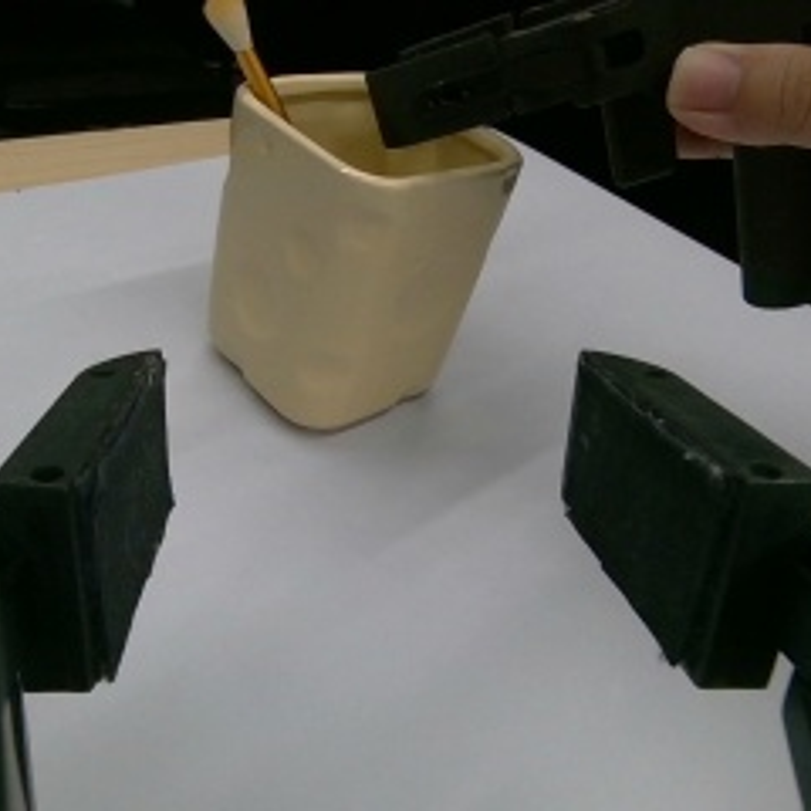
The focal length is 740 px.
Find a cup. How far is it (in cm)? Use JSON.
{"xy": [359, 224], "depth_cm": 22.6}
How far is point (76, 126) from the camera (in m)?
1.073
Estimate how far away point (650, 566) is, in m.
0.087
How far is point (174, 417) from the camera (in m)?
0.283
